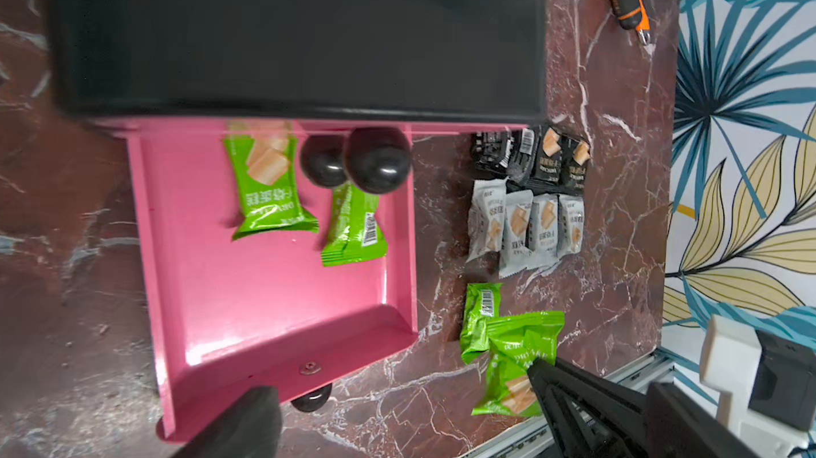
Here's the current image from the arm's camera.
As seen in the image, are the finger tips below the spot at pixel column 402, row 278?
yes
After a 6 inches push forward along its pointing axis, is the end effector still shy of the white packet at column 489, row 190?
yes
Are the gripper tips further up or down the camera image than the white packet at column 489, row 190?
down
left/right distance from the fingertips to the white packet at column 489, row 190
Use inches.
right 1.2 inches
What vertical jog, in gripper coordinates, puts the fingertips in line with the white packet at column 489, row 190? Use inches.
down 3.8 inches
